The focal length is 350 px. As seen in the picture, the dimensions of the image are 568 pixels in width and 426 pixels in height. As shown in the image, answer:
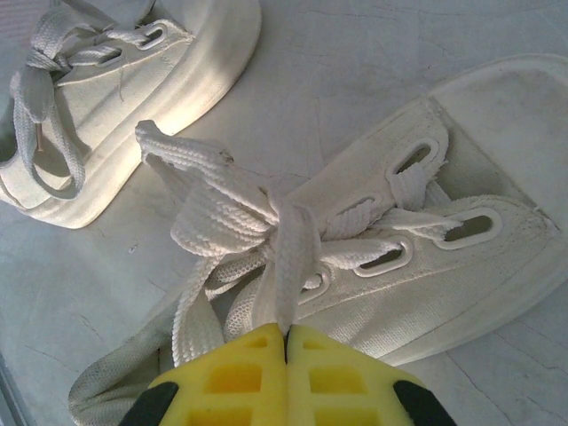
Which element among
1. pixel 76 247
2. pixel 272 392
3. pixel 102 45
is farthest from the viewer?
pixel 76 247

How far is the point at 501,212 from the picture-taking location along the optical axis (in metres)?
0.122

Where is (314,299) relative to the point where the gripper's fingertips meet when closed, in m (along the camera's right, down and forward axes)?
(0.011, -0.003, 0.037)

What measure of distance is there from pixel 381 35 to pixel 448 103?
0.100 meters

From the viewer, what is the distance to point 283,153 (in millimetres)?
227

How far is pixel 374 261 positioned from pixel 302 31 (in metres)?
0.184

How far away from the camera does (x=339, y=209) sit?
141mm

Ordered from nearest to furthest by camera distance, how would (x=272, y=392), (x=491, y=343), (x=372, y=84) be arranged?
(x=272, y=392)
(x=491, y=343)
(x=372, y=84)

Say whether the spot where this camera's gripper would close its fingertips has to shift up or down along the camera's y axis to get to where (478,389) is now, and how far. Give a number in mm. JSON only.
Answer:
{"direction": "down", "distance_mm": 43}

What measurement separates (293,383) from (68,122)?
241 mm

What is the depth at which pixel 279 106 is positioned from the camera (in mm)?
237

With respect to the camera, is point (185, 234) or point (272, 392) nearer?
point (272, 392)

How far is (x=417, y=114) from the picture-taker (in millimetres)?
147

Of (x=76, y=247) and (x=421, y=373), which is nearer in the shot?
(x=421, y=373)

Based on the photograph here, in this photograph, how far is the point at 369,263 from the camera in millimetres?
131

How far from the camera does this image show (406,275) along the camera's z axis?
5.08 inches

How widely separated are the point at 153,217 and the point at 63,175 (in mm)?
67

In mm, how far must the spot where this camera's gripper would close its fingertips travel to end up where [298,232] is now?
31

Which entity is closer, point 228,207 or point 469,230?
point 228,207

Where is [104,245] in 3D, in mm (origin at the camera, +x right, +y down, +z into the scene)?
(-146, 26, 288)

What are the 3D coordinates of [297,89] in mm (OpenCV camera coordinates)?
(12, -84, 233)

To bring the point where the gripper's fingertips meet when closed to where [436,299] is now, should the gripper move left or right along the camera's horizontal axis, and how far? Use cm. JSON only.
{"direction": "right", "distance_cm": 5.6}

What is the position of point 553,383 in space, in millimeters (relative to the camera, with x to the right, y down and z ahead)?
(113, 70, 143)

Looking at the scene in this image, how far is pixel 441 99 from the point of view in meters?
0.142

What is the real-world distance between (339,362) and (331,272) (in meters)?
0.057

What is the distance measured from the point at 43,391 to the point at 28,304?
0.080 metres

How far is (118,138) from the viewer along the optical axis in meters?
0.252
